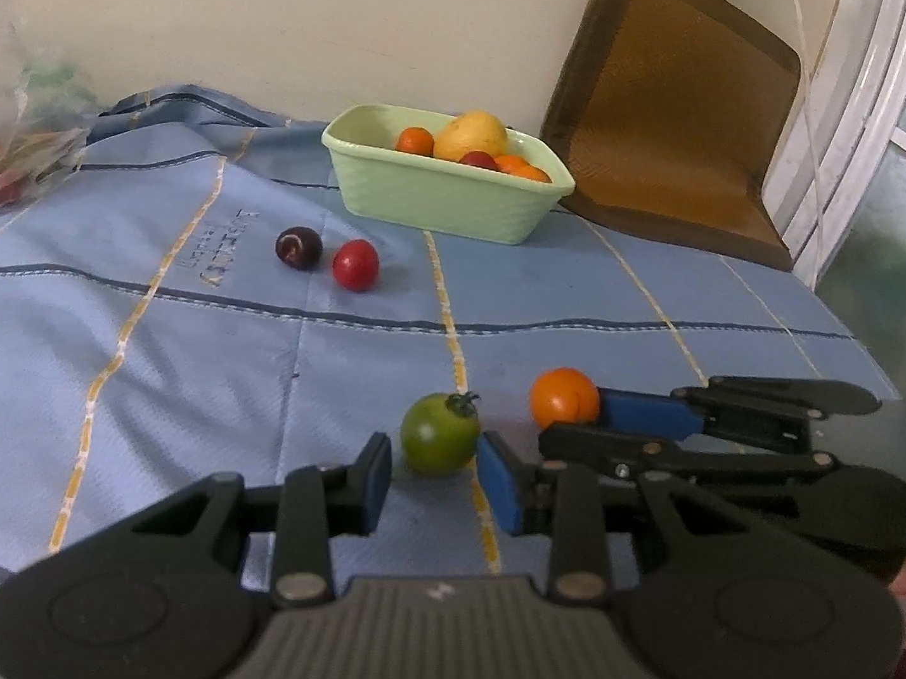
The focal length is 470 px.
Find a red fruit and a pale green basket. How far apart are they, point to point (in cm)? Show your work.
Red fruit: at (356, 261), depth ≈ 23.9 cm
Pale green basket: at (384, 184), depth ≈ 29.2 cm
Gap in the image plane ≈ 6.0 cm
Depth gap = 29.2 - 23.9 = 5.3 cm
Distance = sqrt(gap in the image plane^2 + depth gap^2) = sqrt(6.0^2 + 5.3^2) = 8.0 cm
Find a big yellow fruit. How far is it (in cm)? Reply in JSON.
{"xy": [476, 129], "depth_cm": 36.2}
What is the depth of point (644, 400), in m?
0.189
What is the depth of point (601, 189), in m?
0.465
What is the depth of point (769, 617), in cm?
4.3
